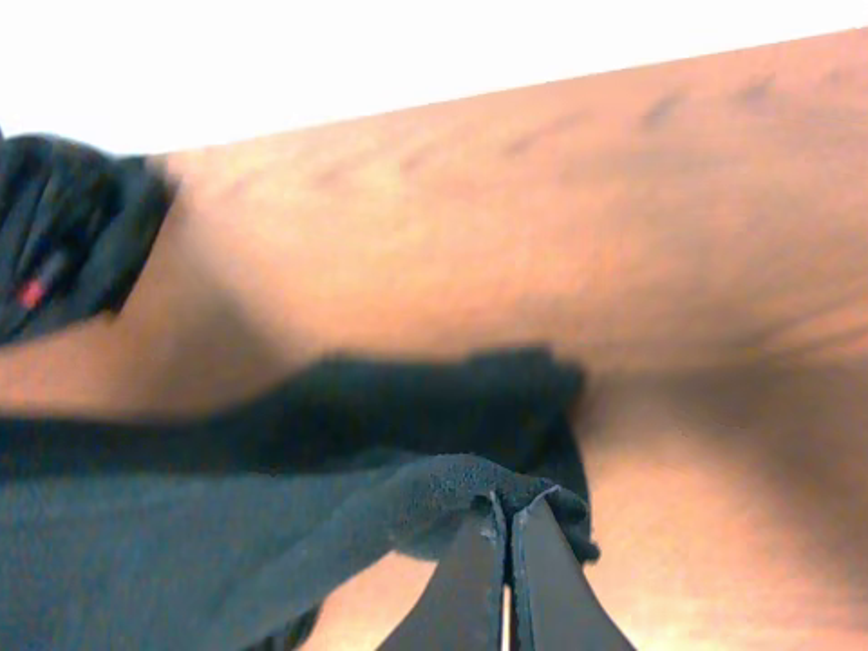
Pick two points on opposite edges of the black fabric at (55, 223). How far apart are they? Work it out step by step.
True size ≈ 19.4 cm
Edges: (55, 138), (55, 330)
Size in the image = 330 - 138 = 192 px
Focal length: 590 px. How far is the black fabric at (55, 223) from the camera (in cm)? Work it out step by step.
Depth = focal length · true size / size in the image = 590 · 19.4 / 192 = 59.6 cm
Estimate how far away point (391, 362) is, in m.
0.476
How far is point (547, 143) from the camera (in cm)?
55.8
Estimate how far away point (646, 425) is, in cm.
40.6
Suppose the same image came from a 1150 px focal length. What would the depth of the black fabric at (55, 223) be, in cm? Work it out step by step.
Depth = focal length · true size / size in the image = 1150 · 19.4 / 192 = 116.2 cm
